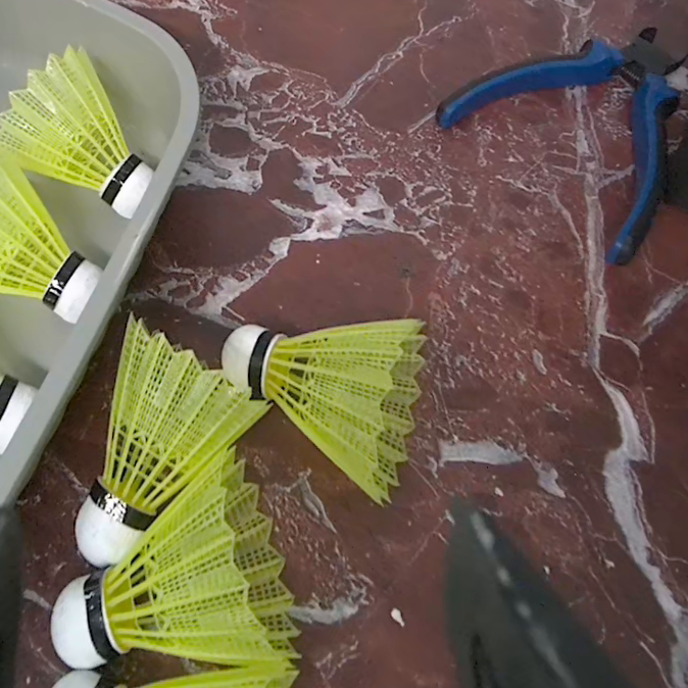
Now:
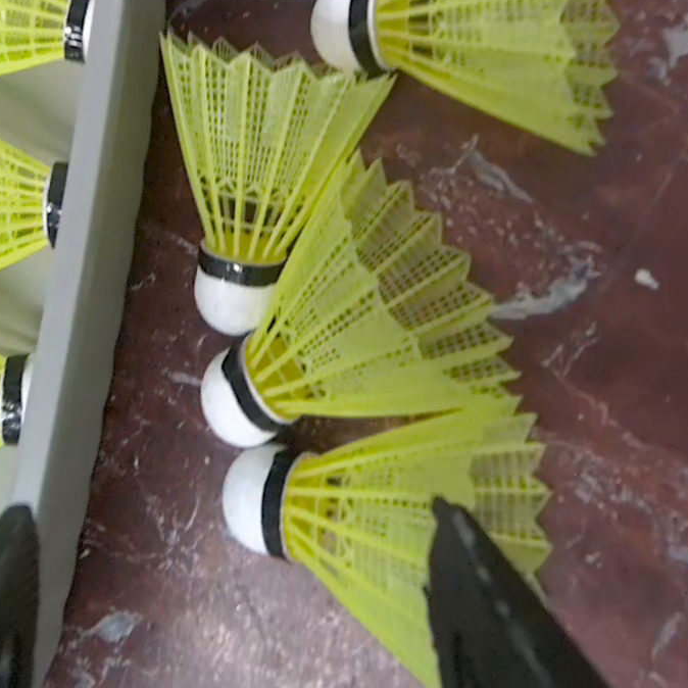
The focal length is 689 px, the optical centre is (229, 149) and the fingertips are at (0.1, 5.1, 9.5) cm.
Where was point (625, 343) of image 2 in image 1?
[374, 664]
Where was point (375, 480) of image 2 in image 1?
out of view
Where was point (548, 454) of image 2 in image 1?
out of view
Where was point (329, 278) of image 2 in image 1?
[199, 526]
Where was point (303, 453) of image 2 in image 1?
[118, 686]
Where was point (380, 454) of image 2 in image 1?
[188, 687]
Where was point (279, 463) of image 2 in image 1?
[100, 687]
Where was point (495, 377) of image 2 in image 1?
[285, 651]
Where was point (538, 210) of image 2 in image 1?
[338, 540]
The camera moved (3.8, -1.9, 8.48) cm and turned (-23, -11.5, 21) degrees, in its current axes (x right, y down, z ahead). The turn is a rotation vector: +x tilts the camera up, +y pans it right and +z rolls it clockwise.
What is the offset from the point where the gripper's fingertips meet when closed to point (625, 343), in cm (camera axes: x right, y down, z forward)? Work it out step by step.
Same point in image 1: (374, 664)
Lens distortion: small, but non-square pixels can throw off triangulation
Depth ≈ 18.0 cm
Right of the camera ≈ 10.4 cm
Down from the camera ≈ 4.7 cm
From the fingertips = (right, down, depth) - fingertips = (10.4, 4.7, 18.0) - (0.1, 5.1, 9.5) = (10.3, -0.4, 8.5) cm
Between the fingers? no
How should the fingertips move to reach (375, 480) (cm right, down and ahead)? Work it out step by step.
Same point in image 1: out of view, so can't triangulate
Depth ≈ 15.9 cm
Right of the camera ≈ 3.4 cm
Down from the camera ≈ 7.1 cm
From the fingertips = (right, down, depth) - fingertips = (3.4, 7.1, 15.9) - (0.1, 5.1, 9.5) = (3.3, 2.0, 6.4) cm
Between the fingers? no
